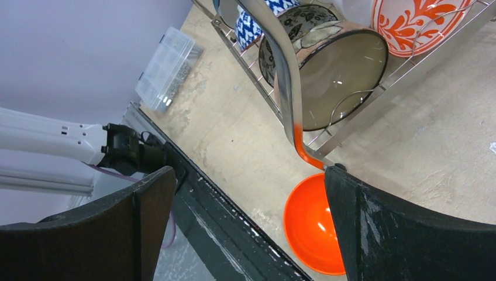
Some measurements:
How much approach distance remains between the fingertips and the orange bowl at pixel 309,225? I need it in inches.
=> 1.6 inches.
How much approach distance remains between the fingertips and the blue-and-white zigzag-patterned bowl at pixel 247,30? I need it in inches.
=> 10.5 inches.
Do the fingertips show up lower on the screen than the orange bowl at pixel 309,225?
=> No.
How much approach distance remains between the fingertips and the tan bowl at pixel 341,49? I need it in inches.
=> 6.2 inches.
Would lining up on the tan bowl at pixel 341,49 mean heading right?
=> Yes.
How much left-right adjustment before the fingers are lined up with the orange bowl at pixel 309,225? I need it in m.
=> 0.073 meters to the right.
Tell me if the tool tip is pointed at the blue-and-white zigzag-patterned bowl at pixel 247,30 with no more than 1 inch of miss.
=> No.
